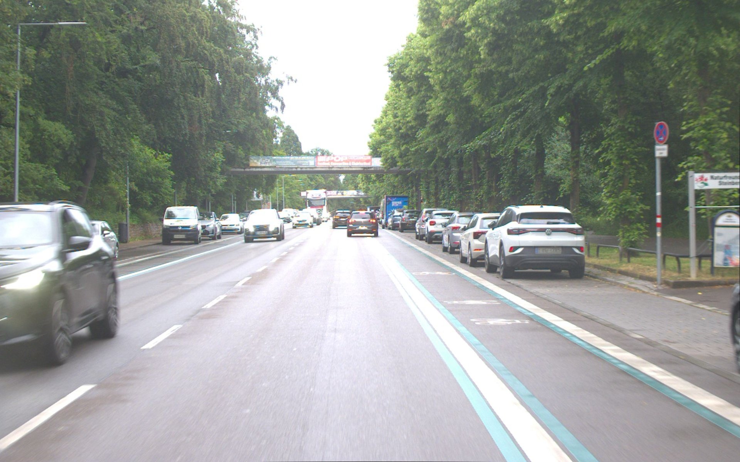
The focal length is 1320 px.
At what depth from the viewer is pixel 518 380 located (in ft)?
38.5

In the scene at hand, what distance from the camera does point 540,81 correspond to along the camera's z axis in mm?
40078

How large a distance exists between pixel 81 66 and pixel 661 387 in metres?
50.5

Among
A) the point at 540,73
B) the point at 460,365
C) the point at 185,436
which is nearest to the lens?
the point at 185,436

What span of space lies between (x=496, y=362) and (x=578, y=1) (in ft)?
64.9

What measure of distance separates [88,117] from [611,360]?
44.1 m

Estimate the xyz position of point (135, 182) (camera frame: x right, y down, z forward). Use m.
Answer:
(-12.08, -2.26, 68.63)

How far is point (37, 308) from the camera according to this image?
13058mm

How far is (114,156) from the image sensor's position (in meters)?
65.9

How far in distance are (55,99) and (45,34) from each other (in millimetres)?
6276

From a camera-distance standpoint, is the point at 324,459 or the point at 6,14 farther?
the point at 6,14

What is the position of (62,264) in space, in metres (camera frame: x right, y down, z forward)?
(-3.10, 0.38, 13.42)

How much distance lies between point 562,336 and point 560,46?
19253 mm

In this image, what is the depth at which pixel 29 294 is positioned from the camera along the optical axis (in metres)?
13.0

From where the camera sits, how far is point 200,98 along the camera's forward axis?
62705 mm

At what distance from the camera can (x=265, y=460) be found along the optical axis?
26.5 feet

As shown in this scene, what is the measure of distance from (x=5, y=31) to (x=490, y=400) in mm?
37682

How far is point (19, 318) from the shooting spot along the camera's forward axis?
512 inches

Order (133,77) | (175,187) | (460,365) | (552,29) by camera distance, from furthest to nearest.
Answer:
(175,187) > (133,77) > (552,29) > (460,365)

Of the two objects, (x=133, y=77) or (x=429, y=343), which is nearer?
(x=429, y=343)

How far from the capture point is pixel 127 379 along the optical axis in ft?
38.7

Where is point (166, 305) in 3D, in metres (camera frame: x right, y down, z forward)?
(-3.22, 1.26, 21.15)

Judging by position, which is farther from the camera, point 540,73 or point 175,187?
point 175,187
